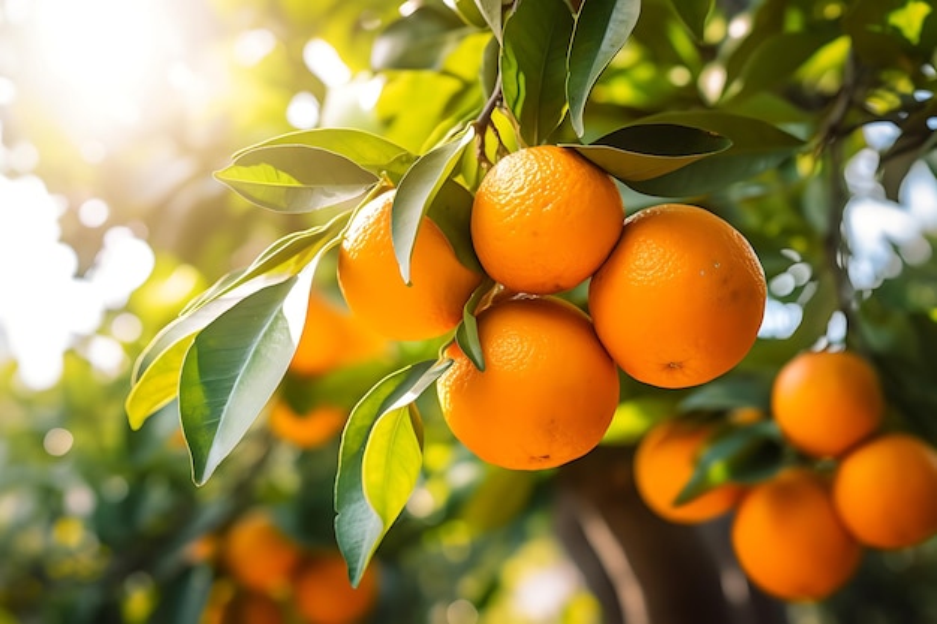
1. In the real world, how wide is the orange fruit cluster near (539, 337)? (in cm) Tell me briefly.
The orange fruit cluster near (539, 337) has a width of 16.9 centimeters.
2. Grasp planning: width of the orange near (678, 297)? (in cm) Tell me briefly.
The estimated width of the orange near (678, 297) is 7.4 centimeters.
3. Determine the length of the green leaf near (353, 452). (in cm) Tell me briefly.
Physically, the green leaf near (353, 452) is about 9.1 centimeters in length.
